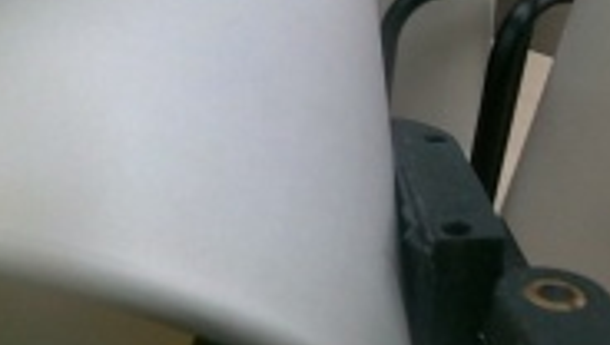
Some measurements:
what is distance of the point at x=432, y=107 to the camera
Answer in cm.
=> 22.8 cm.
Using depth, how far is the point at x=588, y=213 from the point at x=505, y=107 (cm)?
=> 3.2 cm.
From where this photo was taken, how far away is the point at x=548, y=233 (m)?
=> 0.174 m.
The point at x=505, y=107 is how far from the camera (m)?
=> 0.176 m.
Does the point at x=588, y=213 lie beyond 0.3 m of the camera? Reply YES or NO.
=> NO.
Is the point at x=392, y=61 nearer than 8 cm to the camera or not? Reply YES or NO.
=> NO.
